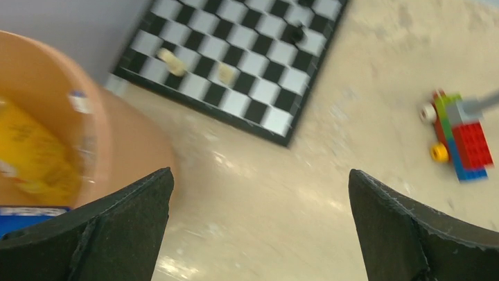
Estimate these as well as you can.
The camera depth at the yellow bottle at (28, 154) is 0.339 m.
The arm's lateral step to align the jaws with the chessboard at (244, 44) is 0.042 m left.
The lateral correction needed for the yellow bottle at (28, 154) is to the left.
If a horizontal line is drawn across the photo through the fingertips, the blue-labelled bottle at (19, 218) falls below it.
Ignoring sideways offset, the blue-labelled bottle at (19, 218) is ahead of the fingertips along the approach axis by 0.062 m.
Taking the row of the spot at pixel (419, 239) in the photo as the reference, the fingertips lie above it.
